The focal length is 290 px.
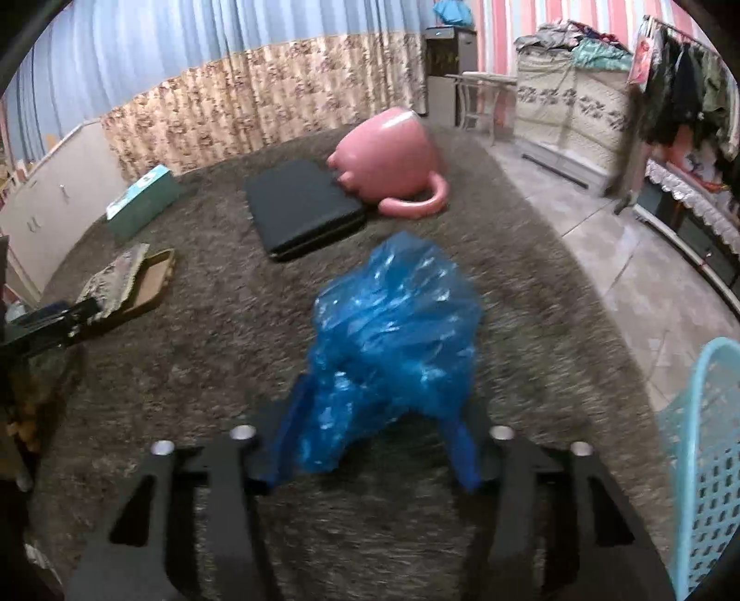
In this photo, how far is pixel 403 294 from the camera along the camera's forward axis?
97 mm

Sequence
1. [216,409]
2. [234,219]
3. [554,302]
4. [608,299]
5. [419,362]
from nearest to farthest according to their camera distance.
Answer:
[419,362] → [216,409] → [554,302] → [234,219] → [608,299]

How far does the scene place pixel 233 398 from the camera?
12.5 cm

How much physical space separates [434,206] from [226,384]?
0.573ft

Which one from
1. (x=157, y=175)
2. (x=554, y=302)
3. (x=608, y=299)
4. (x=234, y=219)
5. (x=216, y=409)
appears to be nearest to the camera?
(x=216, y=409)

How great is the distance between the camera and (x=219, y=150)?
1.80 metres

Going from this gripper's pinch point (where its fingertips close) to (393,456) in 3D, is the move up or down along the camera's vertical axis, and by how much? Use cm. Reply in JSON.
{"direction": "down", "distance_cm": 2.4}

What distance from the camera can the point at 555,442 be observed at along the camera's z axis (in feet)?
0.30

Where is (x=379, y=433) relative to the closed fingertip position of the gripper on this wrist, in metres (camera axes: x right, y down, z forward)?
(0.002, 0.017, -0.021)

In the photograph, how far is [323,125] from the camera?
2148mm

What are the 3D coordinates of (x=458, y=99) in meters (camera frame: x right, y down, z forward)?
(0.766, -1.793, 1.955)

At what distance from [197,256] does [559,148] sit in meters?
1.95

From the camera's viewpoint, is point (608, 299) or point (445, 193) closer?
point (445, 193)

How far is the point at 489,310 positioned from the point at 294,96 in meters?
2.50

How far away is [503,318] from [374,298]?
0.262 ft

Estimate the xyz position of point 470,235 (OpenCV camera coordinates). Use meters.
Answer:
(0.066, -0.045, 0.180)

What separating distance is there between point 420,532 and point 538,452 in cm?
5.3

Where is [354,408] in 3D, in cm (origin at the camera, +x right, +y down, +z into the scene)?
(-0.5, 3.5, 9.0)

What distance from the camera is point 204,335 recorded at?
0.15m

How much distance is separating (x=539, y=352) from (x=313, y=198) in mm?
194

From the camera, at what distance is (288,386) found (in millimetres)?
128

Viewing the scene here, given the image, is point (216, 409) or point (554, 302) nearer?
point (216, 409)

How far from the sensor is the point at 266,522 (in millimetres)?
84

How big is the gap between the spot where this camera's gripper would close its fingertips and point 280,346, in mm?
53

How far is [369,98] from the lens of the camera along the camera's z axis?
2128 mm

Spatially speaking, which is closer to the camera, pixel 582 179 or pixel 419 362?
pixel 419 362

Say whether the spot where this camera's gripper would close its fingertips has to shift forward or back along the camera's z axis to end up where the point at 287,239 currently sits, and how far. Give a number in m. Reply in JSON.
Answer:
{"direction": "forward", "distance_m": 0.058}
